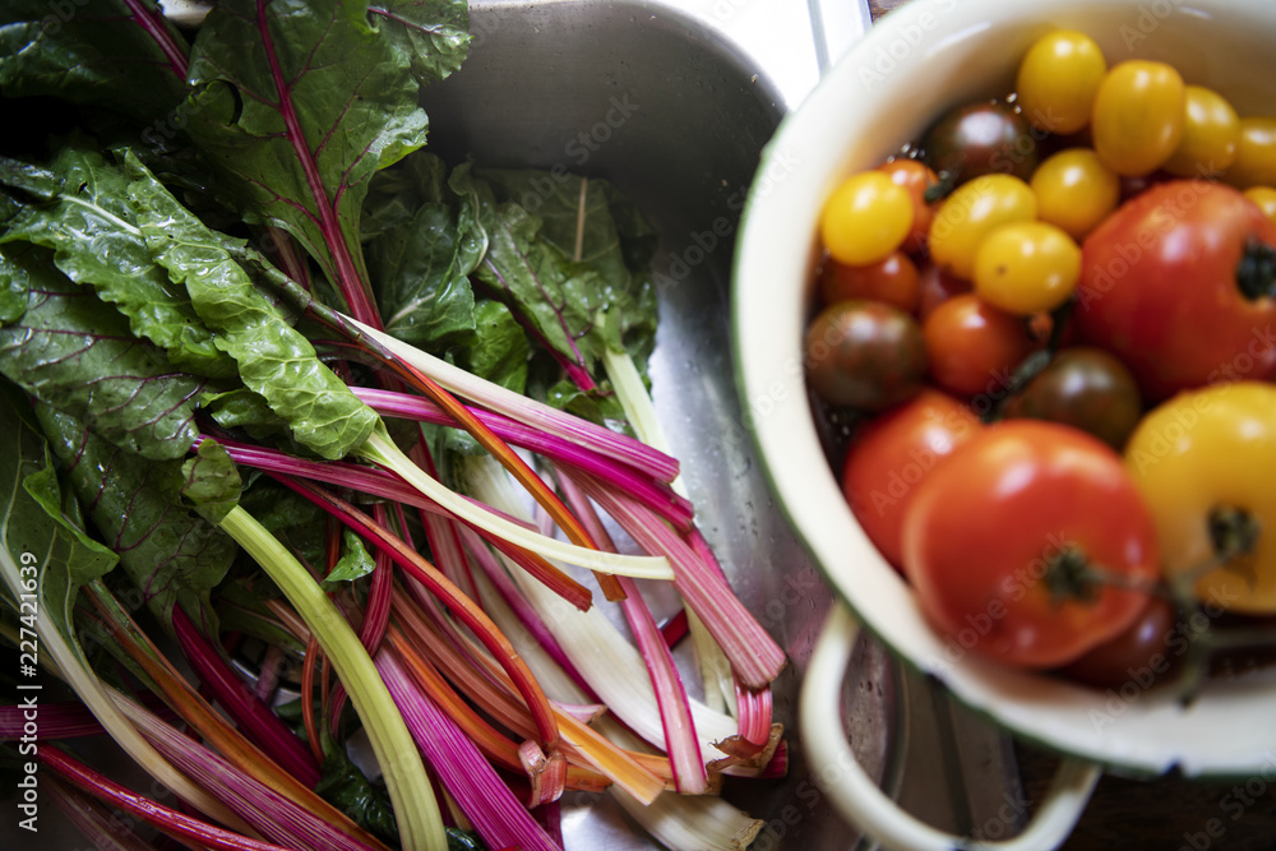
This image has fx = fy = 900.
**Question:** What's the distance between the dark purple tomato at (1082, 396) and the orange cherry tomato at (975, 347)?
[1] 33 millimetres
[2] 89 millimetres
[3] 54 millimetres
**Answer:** [1]

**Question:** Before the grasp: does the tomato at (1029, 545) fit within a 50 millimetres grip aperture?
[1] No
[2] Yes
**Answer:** [1]

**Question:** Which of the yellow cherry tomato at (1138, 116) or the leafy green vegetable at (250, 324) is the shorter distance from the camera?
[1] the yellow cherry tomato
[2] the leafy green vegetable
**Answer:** [1]

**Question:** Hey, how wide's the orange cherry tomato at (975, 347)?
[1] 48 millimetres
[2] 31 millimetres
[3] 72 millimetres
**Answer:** [2]

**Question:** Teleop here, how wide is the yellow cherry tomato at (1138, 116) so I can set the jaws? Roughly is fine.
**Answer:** 26 millimetres

